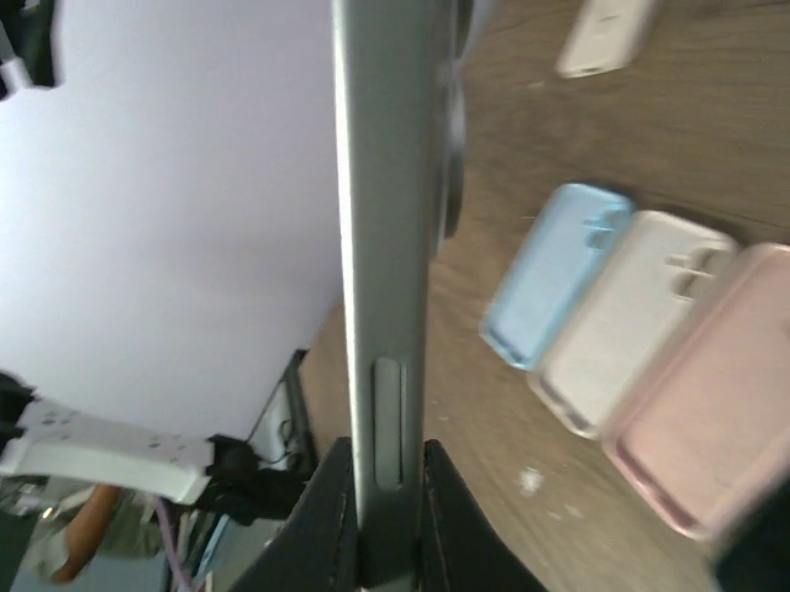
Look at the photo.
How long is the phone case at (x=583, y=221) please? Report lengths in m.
0.154 m.
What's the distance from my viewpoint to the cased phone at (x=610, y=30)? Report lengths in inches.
Close to 16.5 in.
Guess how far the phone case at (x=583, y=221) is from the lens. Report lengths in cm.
Depth: 38.2 cm.
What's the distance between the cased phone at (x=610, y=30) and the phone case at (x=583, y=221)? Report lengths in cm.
18.4 cm
